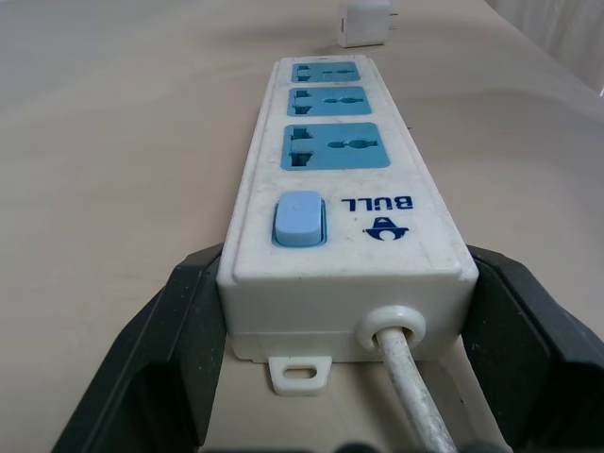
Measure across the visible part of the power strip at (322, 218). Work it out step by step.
True span ≈ 5.8 cm
Opposite edges: (224, 247), (435, 186)
Span in pixels = √((435 − 224)² + (247 − 186)²) = 220 px
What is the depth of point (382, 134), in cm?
12.7
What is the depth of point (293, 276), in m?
0.08
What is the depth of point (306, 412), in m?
0.09
